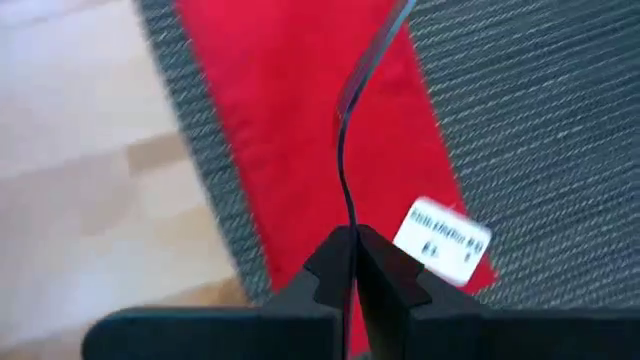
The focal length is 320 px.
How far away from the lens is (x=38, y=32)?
0.590 ft

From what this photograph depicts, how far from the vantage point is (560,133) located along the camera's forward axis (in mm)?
217

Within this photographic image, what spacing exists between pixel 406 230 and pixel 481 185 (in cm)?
5.9

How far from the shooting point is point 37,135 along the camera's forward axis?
0.597 ft

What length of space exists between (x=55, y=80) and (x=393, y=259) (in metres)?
0.212

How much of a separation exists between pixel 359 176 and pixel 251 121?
7.3cm

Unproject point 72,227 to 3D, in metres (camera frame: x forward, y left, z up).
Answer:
(0.186, 0.145, -0.025)

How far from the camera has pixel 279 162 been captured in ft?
0.640

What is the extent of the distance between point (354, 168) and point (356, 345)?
0.109m

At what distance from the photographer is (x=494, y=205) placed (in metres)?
0.213

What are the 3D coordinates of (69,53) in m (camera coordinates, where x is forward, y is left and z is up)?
(0.182, 0.144, 0.074)

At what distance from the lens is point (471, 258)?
0.212 meters

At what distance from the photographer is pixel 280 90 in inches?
7.63

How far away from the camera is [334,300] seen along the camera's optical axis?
60mm
